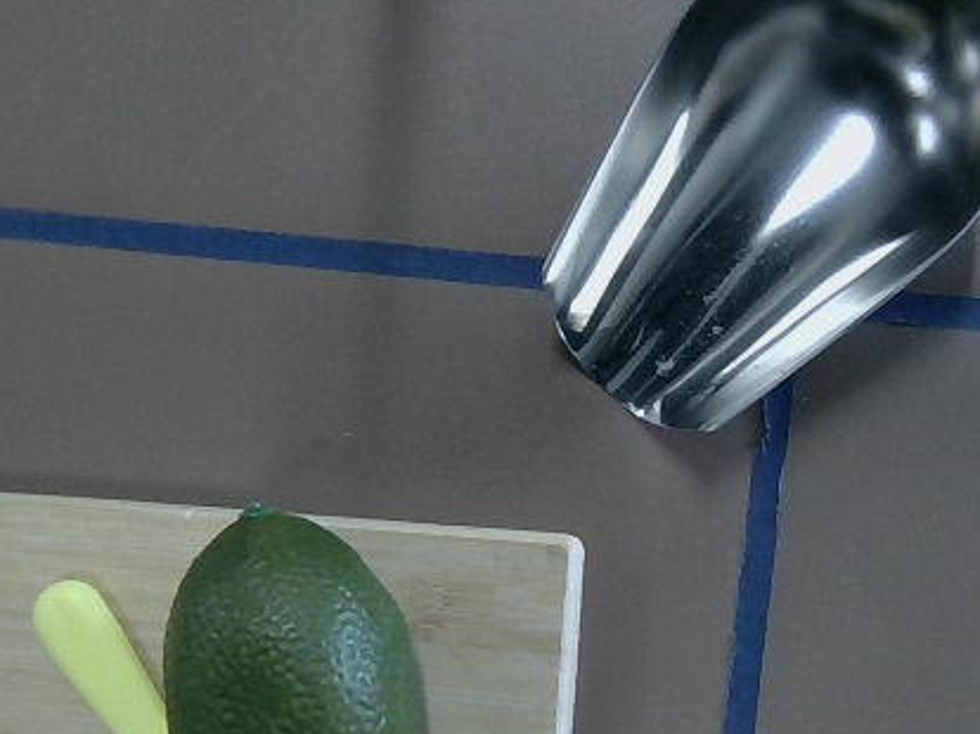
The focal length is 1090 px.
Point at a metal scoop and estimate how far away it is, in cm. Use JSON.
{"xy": [813, 140], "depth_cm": 31.0}
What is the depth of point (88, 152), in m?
0.353
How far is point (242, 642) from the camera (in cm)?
27.4
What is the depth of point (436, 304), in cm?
34.5
